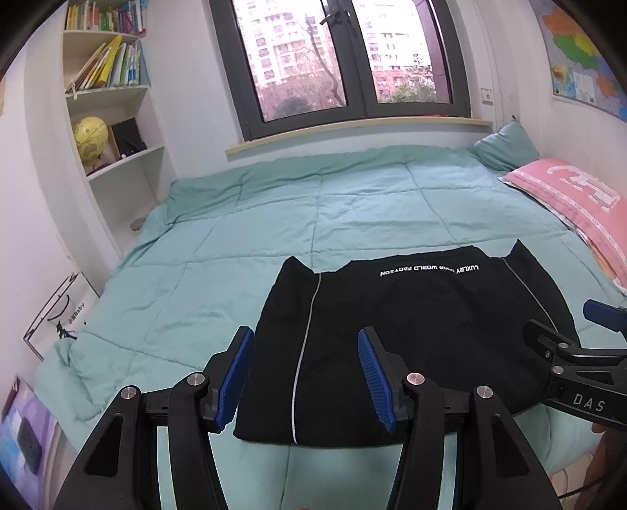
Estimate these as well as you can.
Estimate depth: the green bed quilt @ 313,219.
approx. 0.700 m
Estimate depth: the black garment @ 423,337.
approx. 0.257 m
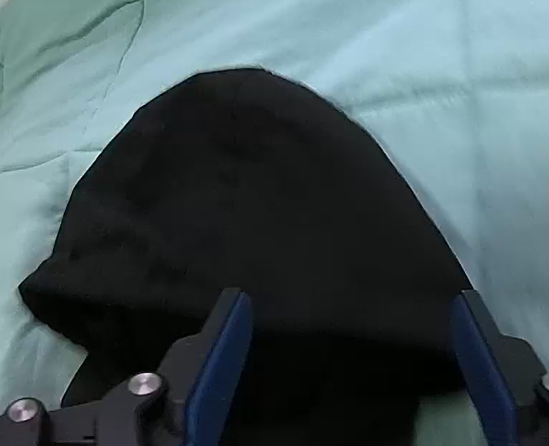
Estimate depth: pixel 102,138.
approx. 0.363 m
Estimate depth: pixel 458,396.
approx. 0.166 m
